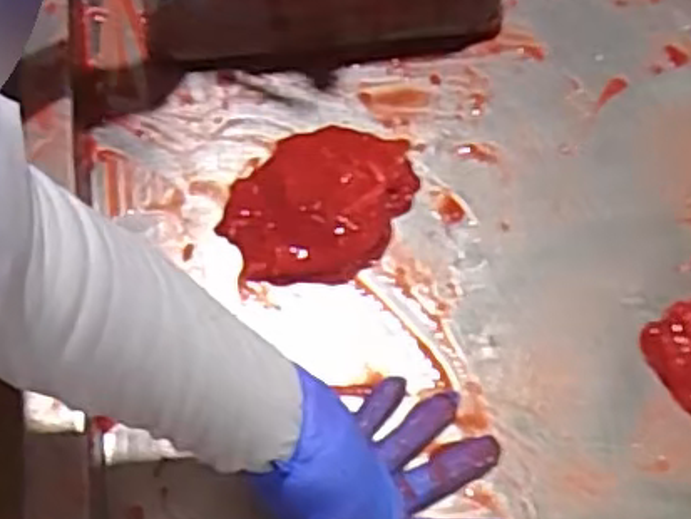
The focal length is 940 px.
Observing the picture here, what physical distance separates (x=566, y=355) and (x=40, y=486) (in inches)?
13.90

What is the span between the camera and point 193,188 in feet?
2.268

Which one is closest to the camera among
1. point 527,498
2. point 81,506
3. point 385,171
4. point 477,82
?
point 81,506

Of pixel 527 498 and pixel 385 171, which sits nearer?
pixel 527 498

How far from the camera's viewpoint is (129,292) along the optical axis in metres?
0.385

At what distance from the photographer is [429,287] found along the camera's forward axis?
0.670 metres

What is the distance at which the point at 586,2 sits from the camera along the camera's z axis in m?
0.808

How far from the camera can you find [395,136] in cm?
72.8

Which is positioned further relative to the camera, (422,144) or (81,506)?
(422,144)

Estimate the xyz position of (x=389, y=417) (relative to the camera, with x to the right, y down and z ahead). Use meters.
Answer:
(0.028, 0.103, 0.624)

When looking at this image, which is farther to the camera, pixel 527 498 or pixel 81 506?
pixel 527 498

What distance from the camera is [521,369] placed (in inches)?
25.66

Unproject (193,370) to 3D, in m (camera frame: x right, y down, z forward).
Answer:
(-0.066, 0.048, 0.407)

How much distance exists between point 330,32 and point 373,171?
13.1 centimetres

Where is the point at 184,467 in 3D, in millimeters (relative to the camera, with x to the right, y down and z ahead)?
(-101, 131, 596)

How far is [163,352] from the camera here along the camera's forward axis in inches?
15.41

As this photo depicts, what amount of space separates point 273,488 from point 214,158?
11.71 inches

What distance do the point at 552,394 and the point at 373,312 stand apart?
0.435 feet

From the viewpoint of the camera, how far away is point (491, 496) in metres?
0.608

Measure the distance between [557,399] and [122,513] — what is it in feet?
0.959

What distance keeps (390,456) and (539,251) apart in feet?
0.653

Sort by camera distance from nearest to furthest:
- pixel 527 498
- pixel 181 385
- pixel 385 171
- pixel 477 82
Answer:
pixel 181 385 → pixel 527 498 → pixel 385 171 → pixel 477 82

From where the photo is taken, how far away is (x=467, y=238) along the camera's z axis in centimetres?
68.9
